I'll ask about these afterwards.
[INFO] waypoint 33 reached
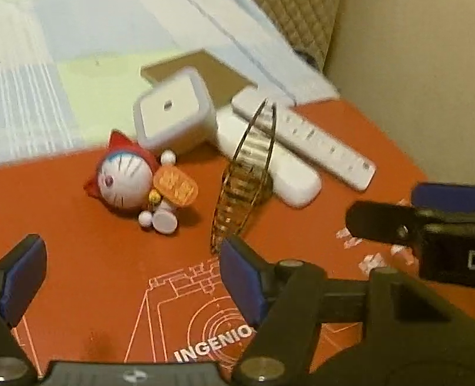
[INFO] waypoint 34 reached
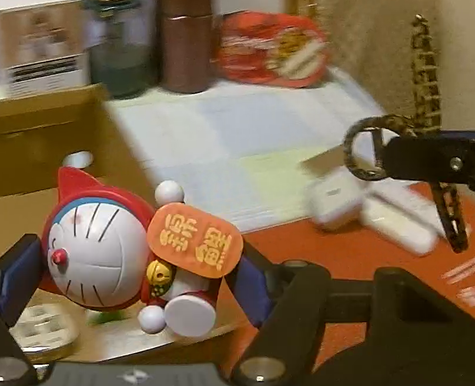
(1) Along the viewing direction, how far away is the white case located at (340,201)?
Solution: 484 mm
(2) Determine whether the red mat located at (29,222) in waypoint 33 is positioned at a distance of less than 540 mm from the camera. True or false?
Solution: true
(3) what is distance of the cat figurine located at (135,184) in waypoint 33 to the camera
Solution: 279 mm
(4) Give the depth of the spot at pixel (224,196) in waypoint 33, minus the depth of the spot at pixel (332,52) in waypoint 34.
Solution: -550 mm
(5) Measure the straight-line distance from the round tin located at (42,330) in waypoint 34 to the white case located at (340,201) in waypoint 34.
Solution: 332 mm
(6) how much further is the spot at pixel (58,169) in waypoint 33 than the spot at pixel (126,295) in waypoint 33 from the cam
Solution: 54 mm
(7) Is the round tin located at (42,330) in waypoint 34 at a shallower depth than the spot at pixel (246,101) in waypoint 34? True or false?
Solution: true
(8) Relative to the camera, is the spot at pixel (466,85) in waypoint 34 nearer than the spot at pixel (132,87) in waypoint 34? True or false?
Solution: false
